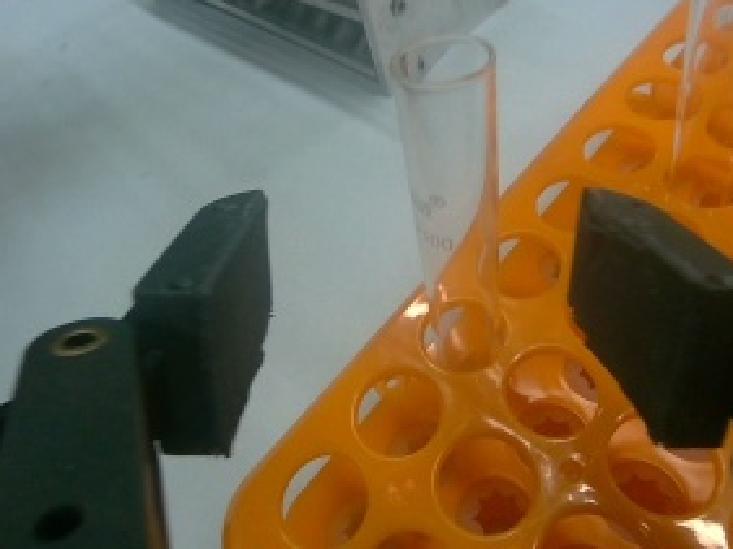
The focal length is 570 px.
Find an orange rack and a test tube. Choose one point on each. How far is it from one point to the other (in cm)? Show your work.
Orange rack: pixel (437, 456), depth ≈ 11.0 cm
Test tube: pixel (461, 214), depth ≈ 9.7 cm
Gap in the image plane ≈ 4.7 cm
Depth gap = 11.0 − 9.7 = 1.3 cm
Distance = √(gap in the image plane² + depth gap²) = √(4.7² + 1.3²) = 4.9 cm
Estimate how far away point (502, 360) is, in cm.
12.0
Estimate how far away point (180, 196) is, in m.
0.257
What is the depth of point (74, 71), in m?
0.357
